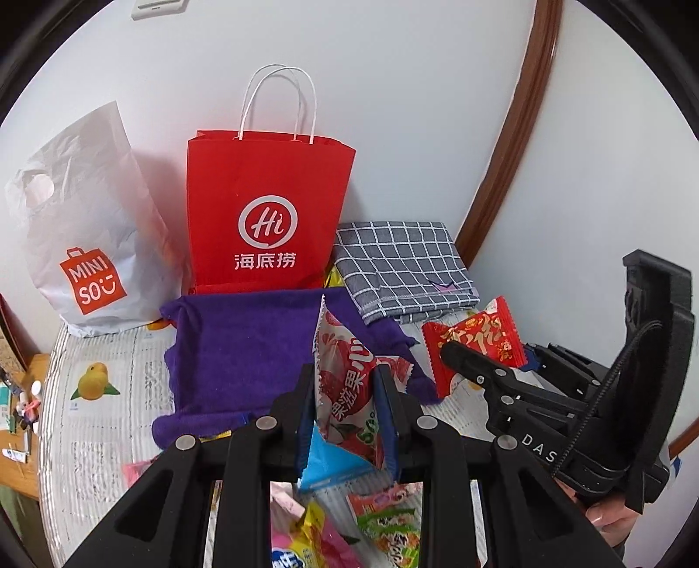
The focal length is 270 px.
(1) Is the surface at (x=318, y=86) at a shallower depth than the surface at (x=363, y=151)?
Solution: Yes.
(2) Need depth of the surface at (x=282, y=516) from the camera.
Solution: Around 200 millimetres.
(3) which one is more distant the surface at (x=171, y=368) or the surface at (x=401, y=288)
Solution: The surface at (x=401, y=288).
